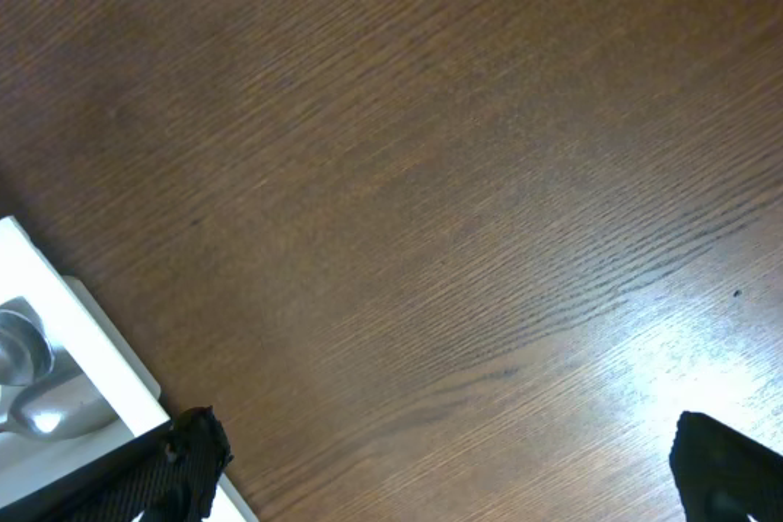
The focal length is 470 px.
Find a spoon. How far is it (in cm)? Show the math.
Pixel: (60, 408)
Opposite edges: (26, 387), (57, 440)
Size in pixels = √((57 - 26)² + (440 - 387)²) = 61 px
Physical size ≈ 3.3 cm
Depth = focal length · physical size / size in pixels = 470 · 3.3 / 61 = 25.4 cm
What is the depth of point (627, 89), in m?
0.254
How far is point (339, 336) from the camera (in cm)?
27.0
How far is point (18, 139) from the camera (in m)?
0.237
